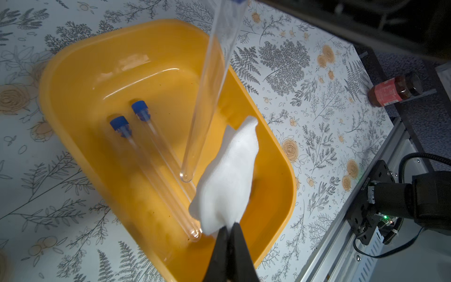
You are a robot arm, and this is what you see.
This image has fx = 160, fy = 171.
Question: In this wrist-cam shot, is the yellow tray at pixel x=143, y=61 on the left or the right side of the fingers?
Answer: Left.

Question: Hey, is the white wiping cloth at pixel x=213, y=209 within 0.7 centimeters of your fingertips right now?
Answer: Nope.

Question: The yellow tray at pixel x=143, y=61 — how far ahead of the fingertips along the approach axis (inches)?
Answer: ~5.4 inches.

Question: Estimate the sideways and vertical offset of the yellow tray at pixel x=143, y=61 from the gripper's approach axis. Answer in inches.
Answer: Left by 3.8 inches, then up by 3.2 inches.

